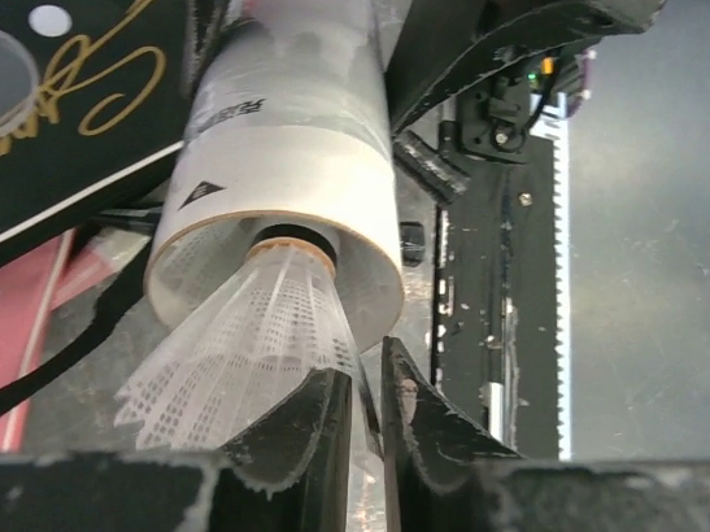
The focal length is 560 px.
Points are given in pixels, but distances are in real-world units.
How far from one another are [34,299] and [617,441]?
0.451 metres

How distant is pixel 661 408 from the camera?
1.633 ft

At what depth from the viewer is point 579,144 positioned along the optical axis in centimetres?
51.4

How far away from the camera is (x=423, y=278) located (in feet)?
1.412

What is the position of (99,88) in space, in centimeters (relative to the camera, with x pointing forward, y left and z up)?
(31.6, 14.1, 9.8)

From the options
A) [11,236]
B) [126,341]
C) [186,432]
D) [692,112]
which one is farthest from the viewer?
[692,112]

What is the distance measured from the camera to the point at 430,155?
1.279 ft

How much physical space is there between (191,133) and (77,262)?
0.657 feet

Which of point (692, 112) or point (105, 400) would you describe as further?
point (692, 112)

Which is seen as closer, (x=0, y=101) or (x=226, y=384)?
(x=226, y=384)

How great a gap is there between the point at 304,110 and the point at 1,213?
21.4 centimetres

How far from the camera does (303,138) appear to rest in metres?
0.140

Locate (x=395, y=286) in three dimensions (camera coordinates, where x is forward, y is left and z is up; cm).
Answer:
(14.4, -1.0, -0.5)

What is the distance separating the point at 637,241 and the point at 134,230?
0.440 metres

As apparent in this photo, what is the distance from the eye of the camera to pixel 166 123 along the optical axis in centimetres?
32.0

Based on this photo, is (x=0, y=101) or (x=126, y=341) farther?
(x=126, y=341)

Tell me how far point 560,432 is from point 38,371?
376 mm

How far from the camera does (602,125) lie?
0.530m

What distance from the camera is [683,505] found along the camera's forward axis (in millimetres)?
31

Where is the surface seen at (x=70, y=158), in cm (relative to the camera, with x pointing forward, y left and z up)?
(30.1, 15.0, 5.6)

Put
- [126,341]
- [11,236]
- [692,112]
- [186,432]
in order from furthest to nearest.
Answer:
[692,112], [126,341], [11,236], [186,432]

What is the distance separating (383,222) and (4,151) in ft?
0.810

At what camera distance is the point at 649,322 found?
51.0cm
